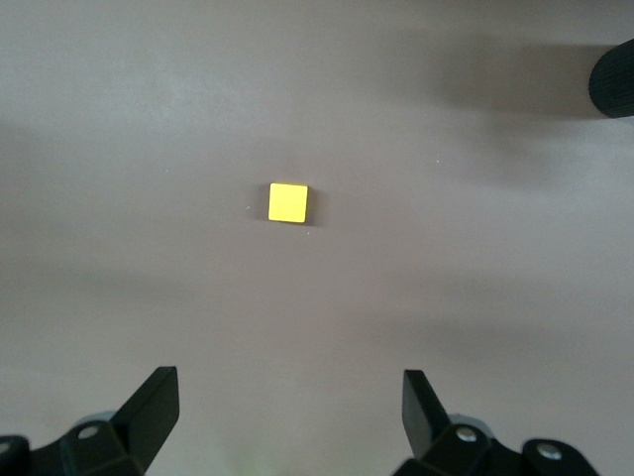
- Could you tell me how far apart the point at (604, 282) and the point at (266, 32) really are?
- 61.6 cm.
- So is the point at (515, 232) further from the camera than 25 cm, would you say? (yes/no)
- Yes.
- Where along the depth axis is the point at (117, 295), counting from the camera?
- 59.7 cm.
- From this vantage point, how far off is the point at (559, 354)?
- 59.9 cm.
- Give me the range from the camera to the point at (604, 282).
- 57.7 cm.
